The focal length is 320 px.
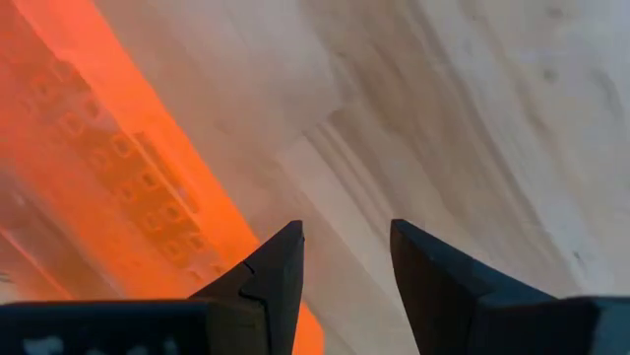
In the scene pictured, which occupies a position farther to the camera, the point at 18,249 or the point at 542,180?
the point at 18,249

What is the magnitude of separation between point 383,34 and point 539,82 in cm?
5.7

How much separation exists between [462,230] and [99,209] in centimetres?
17.8

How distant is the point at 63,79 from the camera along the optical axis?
137 millimetres

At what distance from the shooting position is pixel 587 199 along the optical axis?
12.5cm

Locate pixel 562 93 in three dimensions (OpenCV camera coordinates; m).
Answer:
(0.084, -0.030, 0.111)

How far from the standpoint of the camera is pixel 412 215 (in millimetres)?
139

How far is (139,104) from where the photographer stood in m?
0.137

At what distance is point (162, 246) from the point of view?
16.8cm

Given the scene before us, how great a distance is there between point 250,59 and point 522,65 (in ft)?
0.320

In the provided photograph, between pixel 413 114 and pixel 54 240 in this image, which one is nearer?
pixel 413 114

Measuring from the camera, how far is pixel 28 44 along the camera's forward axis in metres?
0.133

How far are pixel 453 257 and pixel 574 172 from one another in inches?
3.22

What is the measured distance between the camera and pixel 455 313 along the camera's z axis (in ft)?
0.218

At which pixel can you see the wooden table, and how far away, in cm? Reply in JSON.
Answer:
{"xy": [472, 108], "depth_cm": 11.7}

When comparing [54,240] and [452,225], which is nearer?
[452,225]

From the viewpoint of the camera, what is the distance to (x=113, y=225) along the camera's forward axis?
6.58 inches

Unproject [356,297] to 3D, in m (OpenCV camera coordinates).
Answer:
(0.018, 0.060, 0.163)
